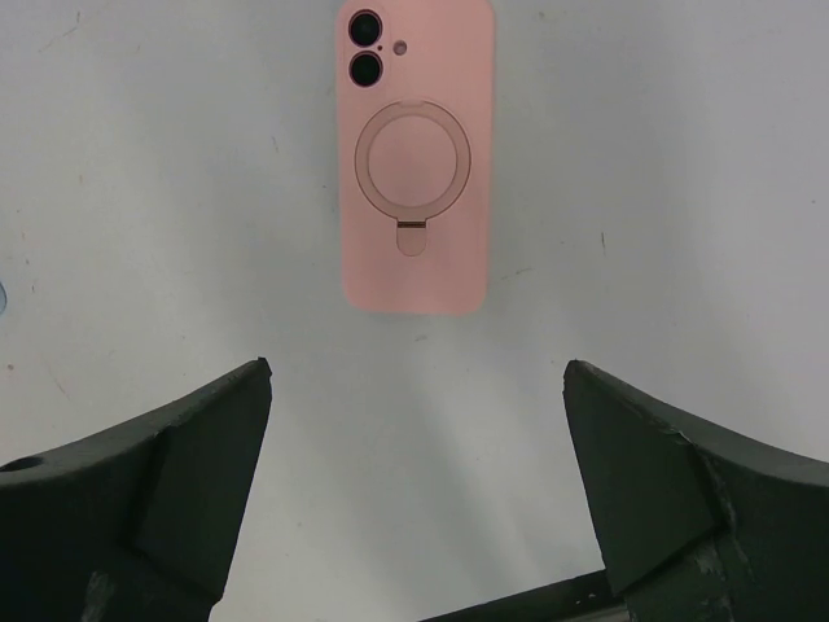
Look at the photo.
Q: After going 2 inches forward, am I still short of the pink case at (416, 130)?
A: yes
